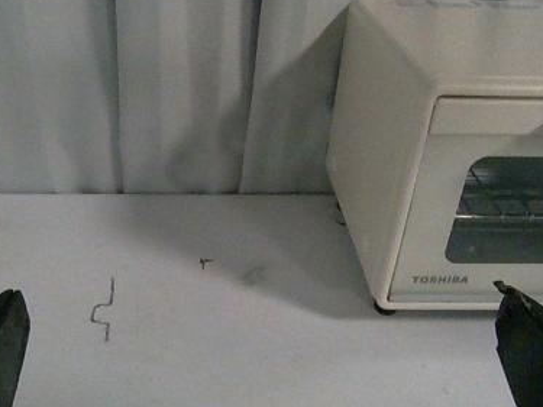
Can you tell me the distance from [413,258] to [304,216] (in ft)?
0.59

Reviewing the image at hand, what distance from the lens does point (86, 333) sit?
1.395 feet

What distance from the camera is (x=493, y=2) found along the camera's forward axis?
0.50m

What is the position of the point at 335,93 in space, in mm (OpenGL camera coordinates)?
(57, 100, -531)

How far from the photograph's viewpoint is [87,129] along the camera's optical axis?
52.1 centimetres

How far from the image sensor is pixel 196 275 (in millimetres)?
491

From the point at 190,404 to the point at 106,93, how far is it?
27.6 centimetres

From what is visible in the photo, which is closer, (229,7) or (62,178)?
(229,7)

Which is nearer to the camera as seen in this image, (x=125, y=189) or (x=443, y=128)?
(x=443, y=128)

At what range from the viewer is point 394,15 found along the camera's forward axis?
452 millimetres

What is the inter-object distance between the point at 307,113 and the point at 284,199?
10.2cm

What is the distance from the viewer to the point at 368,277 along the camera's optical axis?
0.45 metres

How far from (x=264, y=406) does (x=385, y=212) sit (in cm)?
15.4

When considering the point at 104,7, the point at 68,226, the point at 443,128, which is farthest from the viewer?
the point at 68,226

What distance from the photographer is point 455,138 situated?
14.09 inches

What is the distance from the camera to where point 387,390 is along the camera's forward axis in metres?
0.41

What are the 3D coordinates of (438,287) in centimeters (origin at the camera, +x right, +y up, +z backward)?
(11.7, -5.9, -43.4)

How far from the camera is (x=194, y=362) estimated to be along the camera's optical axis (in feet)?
1.36

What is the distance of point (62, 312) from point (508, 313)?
399 mm

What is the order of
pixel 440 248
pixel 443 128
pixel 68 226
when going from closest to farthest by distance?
pixel 443 128
pixel 440 248
pixel 68 226

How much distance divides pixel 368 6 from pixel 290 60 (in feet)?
0.26

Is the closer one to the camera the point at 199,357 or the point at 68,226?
the point at 199,357

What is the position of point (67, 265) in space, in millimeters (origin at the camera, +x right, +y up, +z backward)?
(-176, -54, -484)
